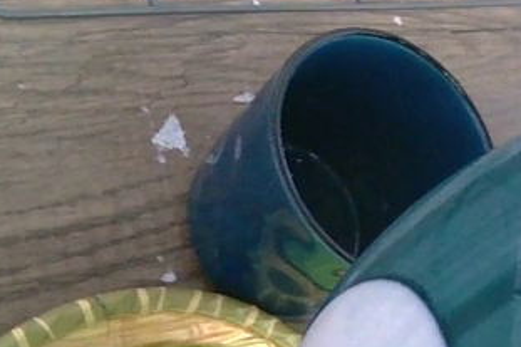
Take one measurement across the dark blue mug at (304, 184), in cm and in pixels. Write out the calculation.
Physical size ≈ 11.4 cm
Edges: (207, 276), (435, 61)
Size in pixels = √((435 − 207)² + (276 − 61)²) = 313 px
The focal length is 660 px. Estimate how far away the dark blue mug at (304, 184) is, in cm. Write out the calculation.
Depth = focal length × physical size / size in pixels = 660 × 11.4 / 313 = 24.0 cm
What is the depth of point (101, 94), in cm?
26.1
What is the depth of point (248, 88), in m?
0.298
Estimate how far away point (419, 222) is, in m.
0.083
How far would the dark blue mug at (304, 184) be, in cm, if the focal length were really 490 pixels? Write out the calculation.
Depth = focal length × physical size / size in pixels = 490 × 11.4 / 313 = 17.8 cm
